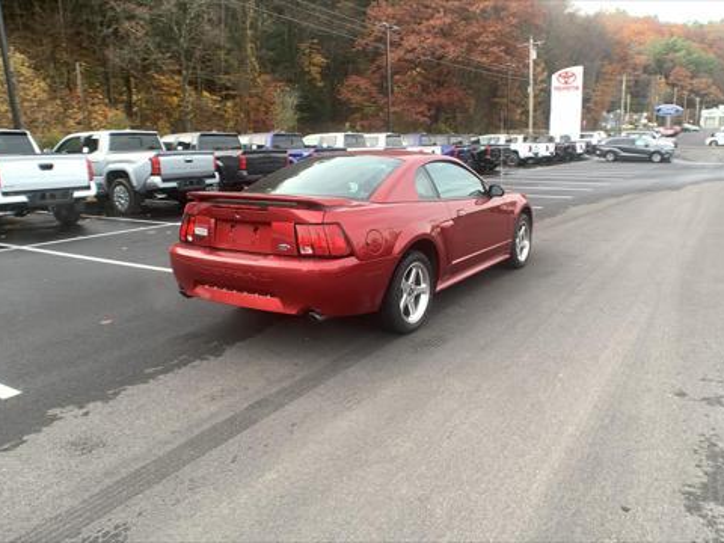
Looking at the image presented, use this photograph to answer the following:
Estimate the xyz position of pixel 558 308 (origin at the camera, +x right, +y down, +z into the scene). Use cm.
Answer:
(183, 34, 567)

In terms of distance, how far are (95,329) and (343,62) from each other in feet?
170

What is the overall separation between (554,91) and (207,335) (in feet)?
172

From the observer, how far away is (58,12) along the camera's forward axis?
29.2 meters

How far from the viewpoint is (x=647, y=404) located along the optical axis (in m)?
3.65

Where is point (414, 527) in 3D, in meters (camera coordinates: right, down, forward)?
(0.22, 1.06, 2.54)

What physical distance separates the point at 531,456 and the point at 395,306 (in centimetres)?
191

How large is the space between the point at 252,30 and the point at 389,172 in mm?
35337

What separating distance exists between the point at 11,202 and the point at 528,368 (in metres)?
9.00

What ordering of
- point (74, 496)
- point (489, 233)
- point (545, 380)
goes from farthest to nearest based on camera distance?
point (489, 233)
point (545, 380)
point (74, 496)

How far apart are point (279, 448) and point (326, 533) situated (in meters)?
0.74

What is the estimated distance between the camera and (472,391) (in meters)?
3.86

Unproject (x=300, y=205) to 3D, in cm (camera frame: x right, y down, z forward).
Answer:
(-44, -47, 443)

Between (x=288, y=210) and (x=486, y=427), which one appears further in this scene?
(x=288, y=210)

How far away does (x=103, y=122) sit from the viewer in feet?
84.2

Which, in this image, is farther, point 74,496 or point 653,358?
point 653,358

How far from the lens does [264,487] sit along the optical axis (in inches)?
112

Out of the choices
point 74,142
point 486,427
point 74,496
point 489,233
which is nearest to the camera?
point 74,496

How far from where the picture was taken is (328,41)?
51.0 metres

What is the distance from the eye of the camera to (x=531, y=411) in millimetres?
3580

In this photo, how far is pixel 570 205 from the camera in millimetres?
13949

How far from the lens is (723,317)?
211 inches

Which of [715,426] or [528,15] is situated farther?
[528,15]
